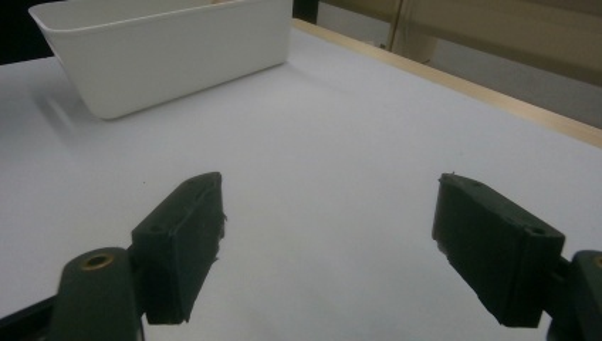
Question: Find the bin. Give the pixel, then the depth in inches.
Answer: (176, 49), 12.8 inches

